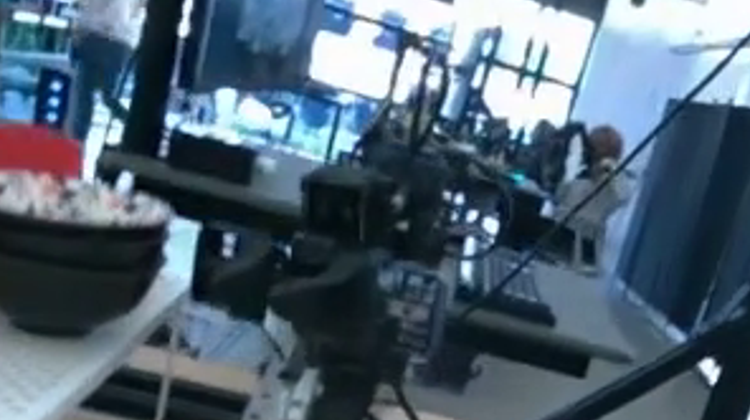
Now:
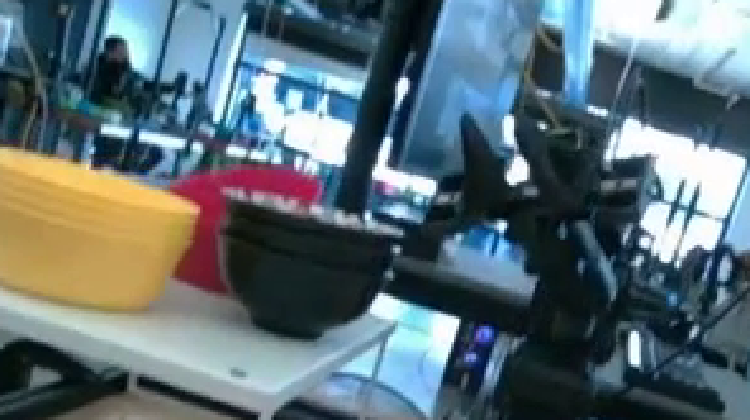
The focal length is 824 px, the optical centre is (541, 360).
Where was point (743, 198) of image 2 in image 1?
[591, 64]
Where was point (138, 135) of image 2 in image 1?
out of view
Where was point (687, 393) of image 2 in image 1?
[521, 309]
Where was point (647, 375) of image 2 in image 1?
[480, 290]
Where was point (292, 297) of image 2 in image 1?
[47, 305]
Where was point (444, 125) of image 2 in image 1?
[246, 25]
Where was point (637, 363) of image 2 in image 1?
[470, 276]
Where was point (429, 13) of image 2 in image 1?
out of view
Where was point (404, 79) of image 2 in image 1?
out of view
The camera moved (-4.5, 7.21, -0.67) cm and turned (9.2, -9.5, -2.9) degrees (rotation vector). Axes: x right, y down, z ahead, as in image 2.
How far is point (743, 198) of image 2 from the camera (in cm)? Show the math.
In image 1: (591, 64)
Lens distortion: small
Corrected for the turn = (591, 64) rotated by (-9.2, 9.5, 2.9) degrees = (737, 207)
Shift in y = 207 - 198 = 9 px, too small to triangulate
Depth by eye ≈ 488.5 cm
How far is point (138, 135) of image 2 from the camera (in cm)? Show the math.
In image 1: out of view, so can't triangulate
Depth by eye ≈ 450.8 cm
